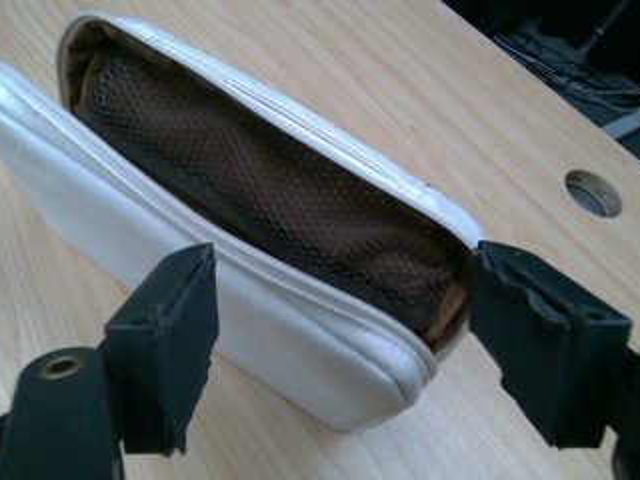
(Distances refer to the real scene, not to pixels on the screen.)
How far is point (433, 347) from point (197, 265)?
130 mm

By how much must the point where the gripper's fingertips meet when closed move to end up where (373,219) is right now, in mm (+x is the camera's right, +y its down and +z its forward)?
(16, -15, 69)

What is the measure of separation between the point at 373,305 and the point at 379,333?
0.06 meters

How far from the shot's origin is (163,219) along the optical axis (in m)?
0.13

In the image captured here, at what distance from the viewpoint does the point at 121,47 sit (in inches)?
7.66

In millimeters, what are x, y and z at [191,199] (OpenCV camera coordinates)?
(-64, -20, 213)

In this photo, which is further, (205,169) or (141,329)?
(205,169)

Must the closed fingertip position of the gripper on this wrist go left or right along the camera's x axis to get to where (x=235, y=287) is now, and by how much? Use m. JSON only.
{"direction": "left", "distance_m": 0.032}

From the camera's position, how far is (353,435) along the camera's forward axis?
0.21 metres

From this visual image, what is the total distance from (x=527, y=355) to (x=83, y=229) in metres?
0.18

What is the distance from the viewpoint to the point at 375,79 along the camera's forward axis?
0.37 meters

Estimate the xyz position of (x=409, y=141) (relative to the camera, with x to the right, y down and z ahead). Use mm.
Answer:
(68, -76, 336)

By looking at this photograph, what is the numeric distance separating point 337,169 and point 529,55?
6.567ft

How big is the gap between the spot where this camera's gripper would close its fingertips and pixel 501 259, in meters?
0.04

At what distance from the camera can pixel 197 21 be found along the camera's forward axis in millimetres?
361

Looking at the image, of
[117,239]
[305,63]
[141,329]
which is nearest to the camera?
[141,329]

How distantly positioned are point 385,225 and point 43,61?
0.28m

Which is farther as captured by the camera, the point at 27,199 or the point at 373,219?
the point at 27,199

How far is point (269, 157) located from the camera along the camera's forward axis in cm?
19.0

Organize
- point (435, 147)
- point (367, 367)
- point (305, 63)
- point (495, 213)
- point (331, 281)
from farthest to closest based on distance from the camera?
point (305, 63) > point (435, 147) > point (495, 213) > point (331, 281) > point (367, 367)

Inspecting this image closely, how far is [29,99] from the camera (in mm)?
137

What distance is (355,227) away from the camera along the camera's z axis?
184 mm

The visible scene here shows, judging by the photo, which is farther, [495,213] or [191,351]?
[495,213]

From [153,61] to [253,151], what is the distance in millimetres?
54

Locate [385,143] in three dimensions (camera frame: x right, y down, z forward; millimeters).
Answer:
(49, -73, 328)

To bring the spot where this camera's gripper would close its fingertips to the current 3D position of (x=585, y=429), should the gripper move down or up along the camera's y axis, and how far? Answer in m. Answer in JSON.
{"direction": "down", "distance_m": 0.025}

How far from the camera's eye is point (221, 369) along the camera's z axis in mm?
210
